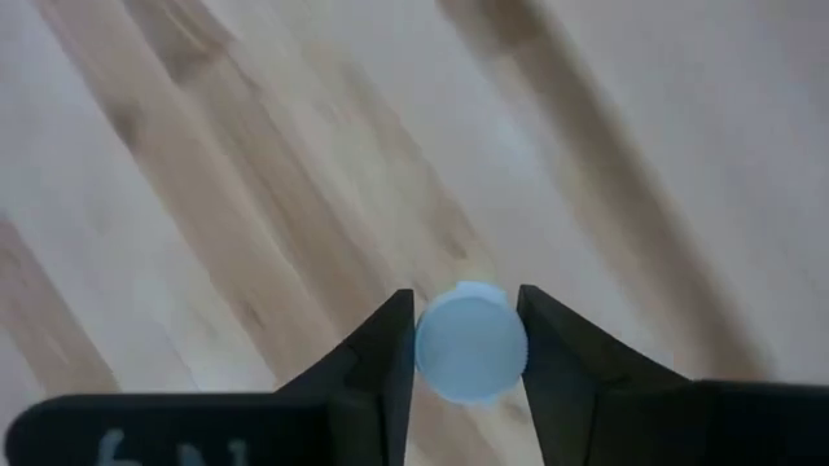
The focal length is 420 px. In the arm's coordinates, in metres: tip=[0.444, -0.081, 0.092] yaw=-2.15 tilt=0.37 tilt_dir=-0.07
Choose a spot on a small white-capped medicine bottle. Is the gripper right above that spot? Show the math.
Small white-capped medicine bottle: at (472, 342)
Going straight down, the gripper lands at: (461, 306)
Gap right in the image ~ 0.004 m
Gap up in the image ~ -0.004 m
Image right, in the arm's axes = (cos(yaw), sin(yaw)) = (cos(-2.15), sin(-2.15)) = (-0.547, -0.837)
Image up, in the arm's axes = (-sin(yaw), cos(yaw)) = (0.837, -0.547)
Move = gap right * image right + gap up * image up = 0.004 * (-0.547, -0.837) + (-0.004) * (0.837, -0.547) = (-0.006, -0.001) m
Target = tip + move = (0.444, -0.081) + (-0.006, -0.001) = (0.438, -0.082) m
Distance to move = sqrt((-0.006)**2 + (-0.001)**2) = 0.006 m
Lined up (within 0.02 m)? 0.006 < 0.02, so yes
